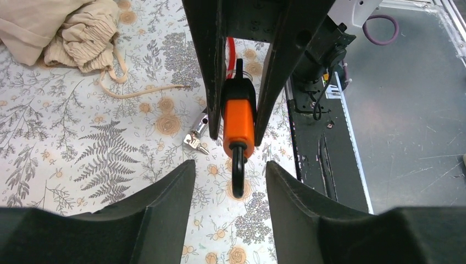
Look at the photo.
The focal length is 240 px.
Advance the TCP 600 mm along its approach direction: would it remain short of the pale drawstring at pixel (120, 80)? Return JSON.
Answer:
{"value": false}
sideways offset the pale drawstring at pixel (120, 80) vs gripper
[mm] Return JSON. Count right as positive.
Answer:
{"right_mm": -215}
